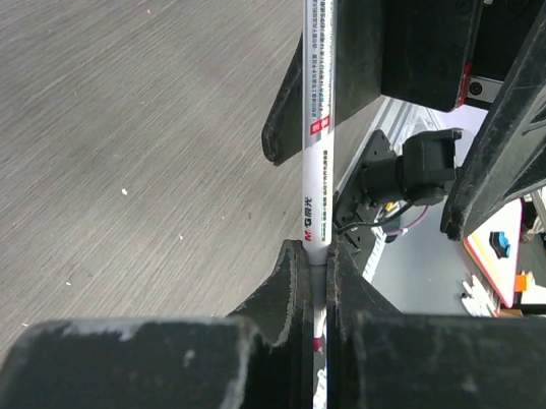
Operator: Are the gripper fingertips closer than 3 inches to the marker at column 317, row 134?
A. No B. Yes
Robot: B. Yes
